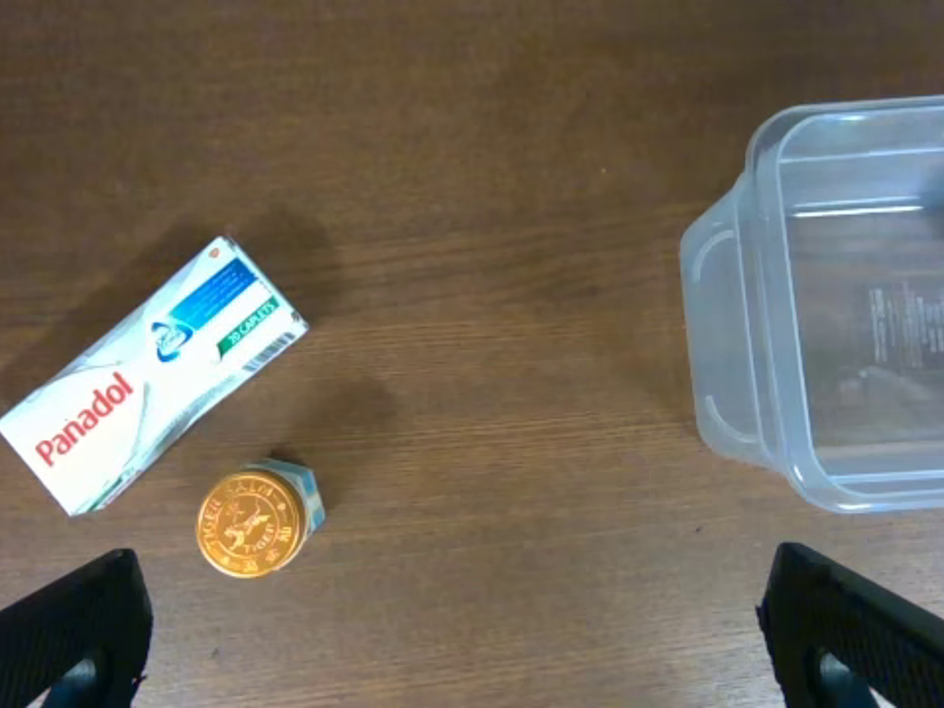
the container at <889, 341> left/right of gripper:
Right
end effector lateral offset to the small gold-lidded jar:
Left by 7.4 cm
L/R of the white Panadol box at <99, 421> w.r.t. gripper:
Left
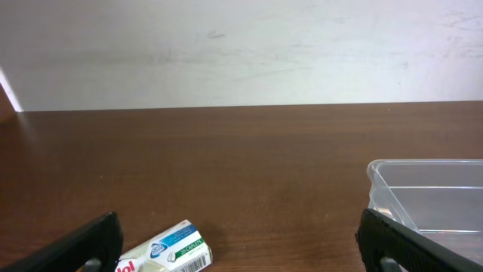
the container at <426, 191> left/right of gripper:
Right
